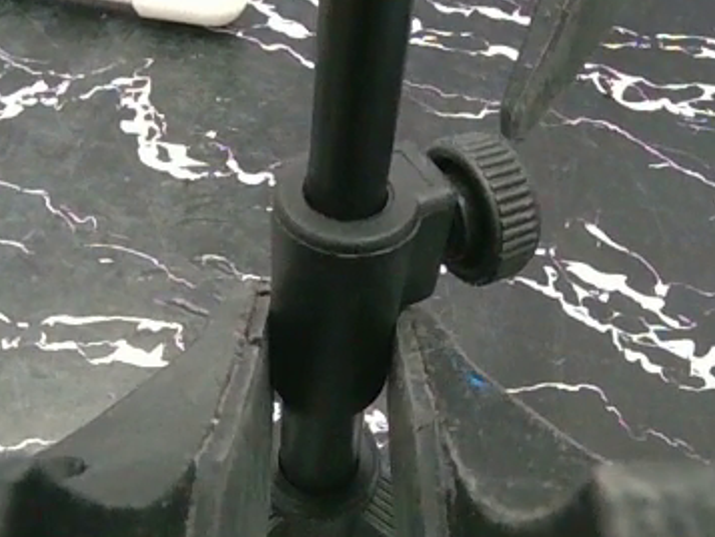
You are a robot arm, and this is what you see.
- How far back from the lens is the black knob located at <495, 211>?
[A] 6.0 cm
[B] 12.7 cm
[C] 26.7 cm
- B
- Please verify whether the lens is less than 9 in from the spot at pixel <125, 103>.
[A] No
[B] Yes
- A
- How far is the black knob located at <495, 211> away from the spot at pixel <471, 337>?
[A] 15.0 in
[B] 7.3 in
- B
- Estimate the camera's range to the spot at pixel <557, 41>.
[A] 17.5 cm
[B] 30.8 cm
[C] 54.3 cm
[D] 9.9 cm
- A
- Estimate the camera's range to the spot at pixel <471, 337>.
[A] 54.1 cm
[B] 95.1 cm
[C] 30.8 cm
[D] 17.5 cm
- C
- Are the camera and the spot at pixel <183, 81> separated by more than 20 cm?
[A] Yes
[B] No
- A
